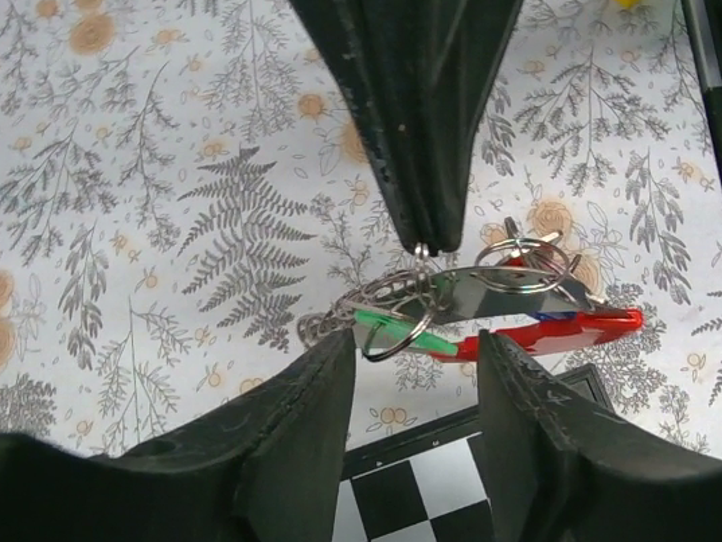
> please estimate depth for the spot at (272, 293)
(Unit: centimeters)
Roughly 40.7 centimeters from the viewpoint.
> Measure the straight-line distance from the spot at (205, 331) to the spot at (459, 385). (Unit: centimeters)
My estimate is 17.8 centimeters.
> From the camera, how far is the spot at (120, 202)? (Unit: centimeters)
Looks like 45.3 centimeters.
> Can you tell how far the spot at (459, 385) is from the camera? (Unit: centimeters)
Somewhere near 36.3 centimeters.
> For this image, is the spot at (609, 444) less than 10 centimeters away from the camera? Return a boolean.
True
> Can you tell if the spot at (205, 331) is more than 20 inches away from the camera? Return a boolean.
False
